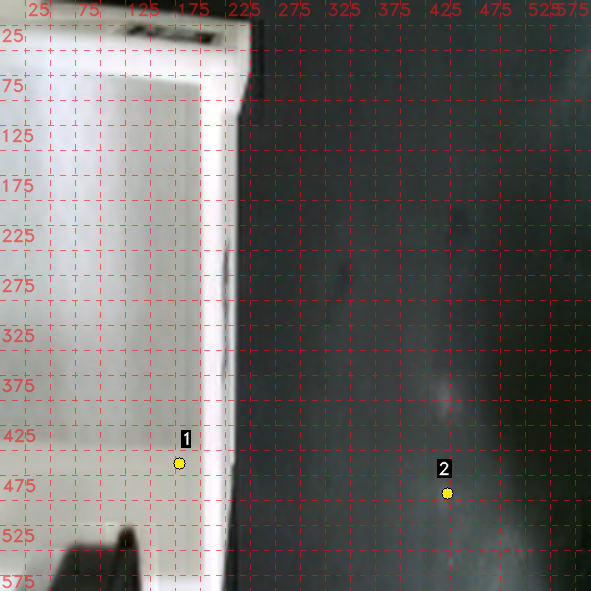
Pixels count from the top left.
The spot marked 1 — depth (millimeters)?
Depth: 173 millimeters.
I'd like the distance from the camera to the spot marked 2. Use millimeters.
About 188 millimeters.
